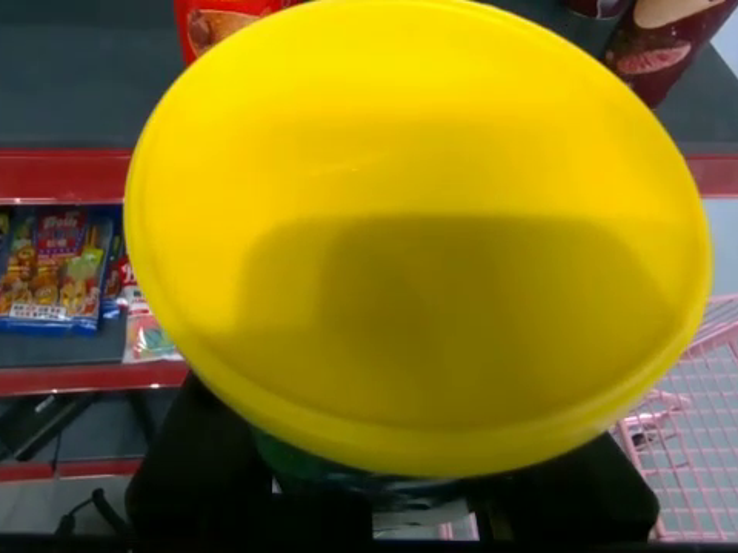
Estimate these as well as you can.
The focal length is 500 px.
If I'm looking through this camera, how far away is pixel 671,91? Use inches. Just the number.
18.6
how far away is pixel 108,26 from the camera in this shot
Use inches. Just the number.
15.9
camera to pixel 29,378 distance pls
Use inches. Just the number.
25.7
Q: distance between pixel 671,91 and pixel 143,392? Use inches. Just the number.
40.4
